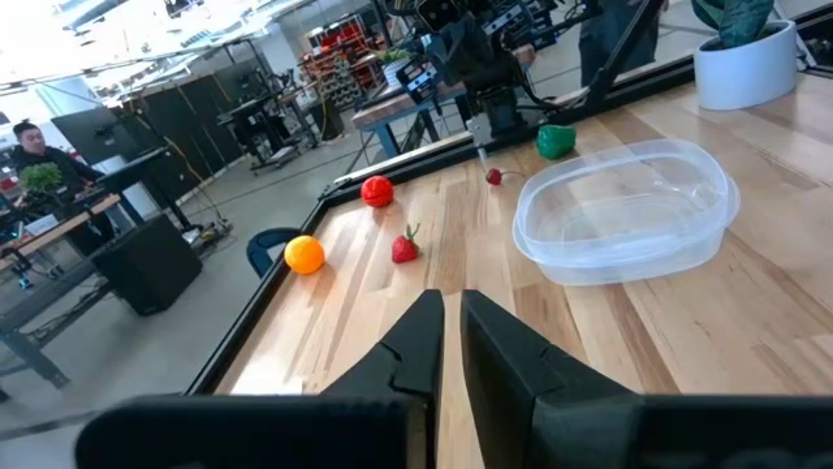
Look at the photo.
To grasp the strawberry at (406, 249), the jaws have to slide left.
The fingertips would draw even with the strawberry at (406, 249) after a forward move of 366 mm.
